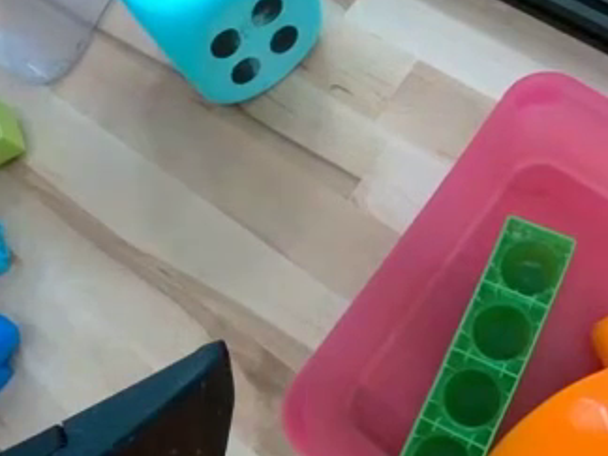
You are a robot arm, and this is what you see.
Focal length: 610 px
Query: If this photo were printed on thin paper and viewed through the back against a light, would the orange block at pixel [582, 436] appear to the right or left of the long green block at pixel [449, 441]?
Result: Left
Query: Is the orange block at pixel [582, 436] lost if only the left half of the frame is kept?
Result: Yes
